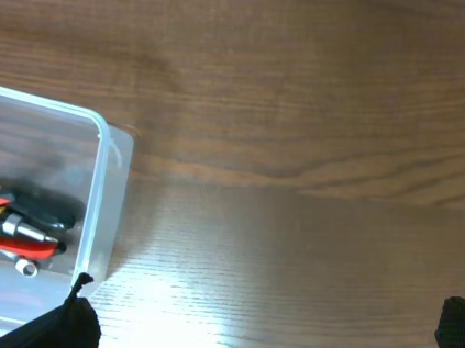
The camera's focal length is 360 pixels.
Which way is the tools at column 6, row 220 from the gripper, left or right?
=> Left.
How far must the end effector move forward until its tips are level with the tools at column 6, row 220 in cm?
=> Roughly 21.5cm.
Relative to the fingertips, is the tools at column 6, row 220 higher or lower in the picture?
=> Higher.
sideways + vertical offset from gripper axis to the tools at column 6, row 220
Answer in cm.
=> Left 24.1cm, then down 8.5cm.
